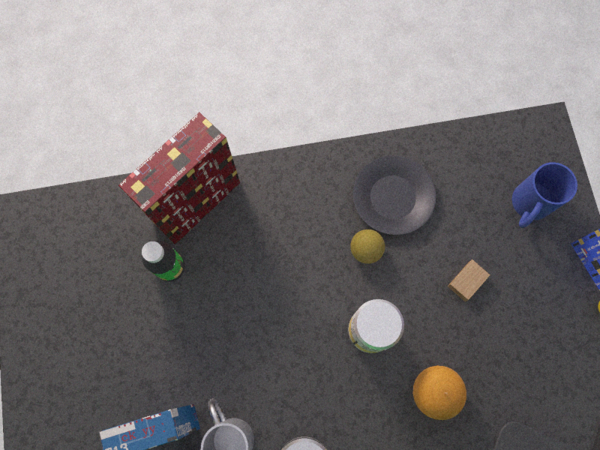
Am I right that the plate seen at [394, 195] is closer to the camera than point [397, 336], or not? (yes/no)
no

Am I right that the can seen at [376, 326] is closer to the camera than the mug seen at [549, 187], or not? (yes/no)
yes

Am I right that point [541, 139] is closer to the camera than point [599, 230], or not? (yes/no)
no

How far does point [356, 253] lie from the point of view of this shot?
~38.1 inches

Give me the direct distance from point [397, 336] to the can seen at [376, 326].
~1.3 inches

The ball seen at [367, 246] is how far from the camera?
~37.7 inches

How far into the scene is point [180, 211], counting from the camera?
~36.2 inches

